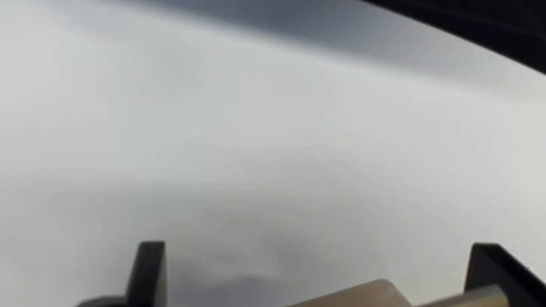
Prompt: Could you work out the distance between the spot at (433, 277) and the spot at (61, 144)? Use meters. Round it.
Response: About 0.18 m apart.

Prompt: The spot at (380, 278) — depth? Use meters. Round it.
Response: Close to 0.27 m.

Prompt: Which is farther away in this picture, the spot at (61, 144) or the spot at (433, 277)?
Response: That would be the spot at (433, 277).

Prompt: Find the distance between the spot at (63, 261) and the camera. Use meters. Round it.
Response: Somewhere near 0.24 m.

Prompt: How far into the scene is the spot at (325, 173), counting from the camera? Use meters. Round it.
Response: It's about 0.25 m away.

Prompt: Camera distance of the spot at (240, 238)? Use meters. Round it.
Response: Looks like 0.25 m.

